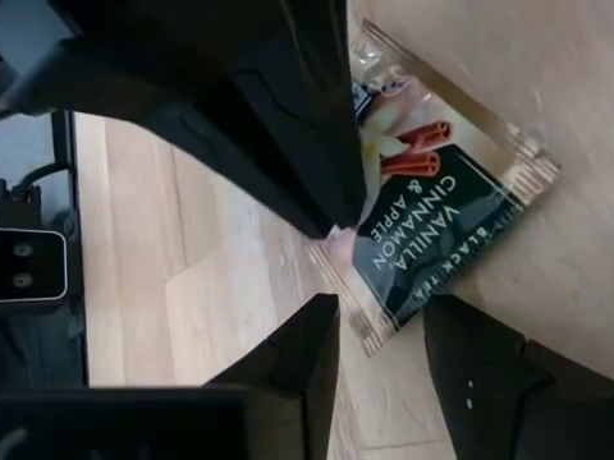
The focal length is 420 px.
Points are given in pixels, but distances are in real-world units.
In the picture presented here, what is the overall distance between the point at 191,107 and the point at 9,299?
0.663ft

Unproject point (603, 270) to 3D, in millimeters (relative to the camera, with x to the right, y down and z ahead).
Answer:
(66, 9, 87)

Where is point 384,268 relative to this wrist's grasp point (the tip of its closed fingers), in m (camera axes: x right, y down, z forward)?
(0.001, -0.009, 0.006)

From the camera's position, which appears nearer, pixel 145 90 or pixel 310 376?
pixel 310 376

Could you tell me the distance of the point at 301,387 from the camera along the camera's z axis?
0.197 feet

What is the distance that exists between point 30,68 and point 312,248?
0.273ft

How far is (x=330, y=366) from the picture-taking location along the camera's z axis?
0.084 meters

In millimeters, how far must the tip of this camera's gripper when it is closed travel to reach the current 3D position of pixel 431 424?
35

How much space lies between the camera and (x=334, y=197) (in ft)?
0.362

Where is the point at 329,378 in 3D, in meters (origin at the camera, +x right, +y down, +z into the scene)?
(0.005, 0.030, 0.083)

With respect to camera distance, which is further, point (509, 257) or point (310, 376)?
point (509, 257)

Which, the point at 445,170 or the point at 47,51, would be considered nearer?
the point at 47,51

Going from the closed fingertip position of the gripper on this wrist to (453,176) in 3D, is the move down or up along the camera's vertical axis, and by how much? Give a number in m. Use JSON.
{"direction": "up", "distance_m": 0.032}

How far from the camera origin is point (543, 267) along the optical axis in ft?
0.313

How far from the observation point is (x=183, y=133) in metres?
0.097

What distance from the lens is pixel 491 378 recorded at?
0.067m

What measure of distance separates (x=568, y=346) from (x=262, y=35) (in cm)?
9.6

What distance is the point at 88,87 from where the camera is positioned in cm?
8.8

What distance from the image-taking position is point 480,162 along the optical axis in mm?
98

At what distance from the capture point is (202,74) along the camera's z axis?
87 mm

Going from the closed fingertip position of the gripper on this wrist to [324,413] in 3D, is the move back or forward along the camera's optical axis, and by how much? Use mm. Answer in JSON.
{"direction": "back", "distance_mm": 28}

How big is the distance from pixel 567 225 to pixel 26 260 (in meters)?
0.258

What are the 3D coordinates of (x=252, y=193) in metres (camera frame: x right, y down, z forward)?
(-0.013, -0.009, 0.107)

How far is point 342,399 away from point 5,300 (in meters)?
0.197

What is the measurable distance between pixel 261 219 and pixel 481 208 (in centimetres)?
8.2
